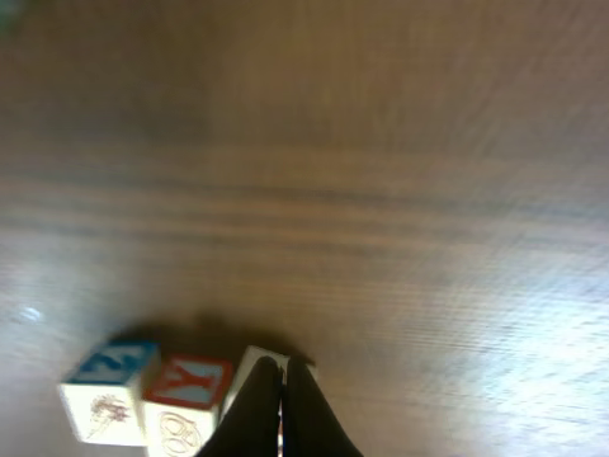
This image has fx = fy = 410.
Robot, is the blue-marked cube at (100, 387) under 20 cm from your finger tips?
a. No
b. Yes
b

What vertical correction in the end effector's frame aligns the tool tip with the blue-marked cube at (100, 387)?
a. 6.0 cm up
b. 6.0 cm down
b

